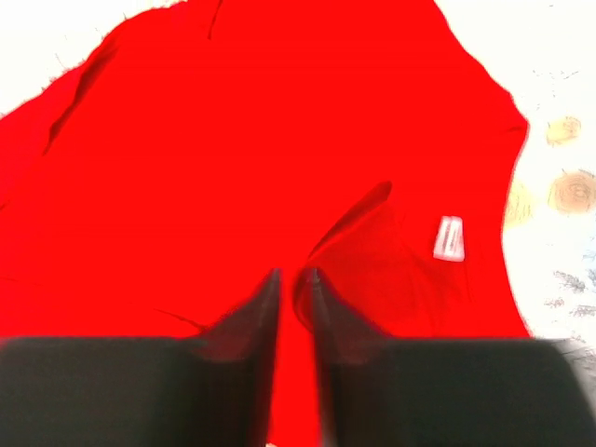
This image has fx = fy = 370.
**Suppose a half-photo thumbnail must include the part of the red cloth seen at (184, 162). Which half, left or right, should it show?
1: left 2: right**
1

**Would taping a card over the left half of the image leave the white label seen at (450, 237) mostly uncovered?
1: no 2: yes**
2

